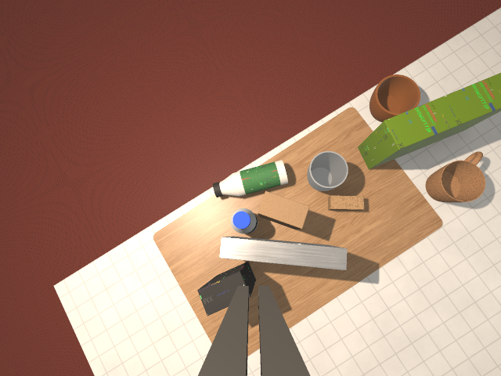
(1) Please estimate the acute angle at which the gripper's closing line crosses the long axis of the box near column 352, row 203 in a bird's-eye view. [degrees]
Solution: 2
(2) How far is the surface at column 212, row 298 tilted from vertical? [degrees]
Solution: 90
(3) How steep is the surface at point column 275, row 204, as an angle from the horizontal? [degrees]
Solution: 0
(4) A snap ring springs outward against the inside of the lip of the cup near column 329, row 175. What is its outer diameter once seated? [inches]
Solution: 2.5
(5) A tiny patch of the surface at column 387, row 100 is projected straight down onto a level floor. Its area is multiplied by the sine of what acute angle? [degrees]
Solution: 90
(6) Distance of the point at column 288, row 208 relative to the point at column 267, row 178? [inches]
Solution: 4.1
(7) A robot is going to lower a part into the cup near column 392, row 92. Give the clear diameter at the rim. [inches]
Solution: 3.0
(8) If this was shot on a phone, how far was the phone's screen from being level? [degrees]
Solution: 10
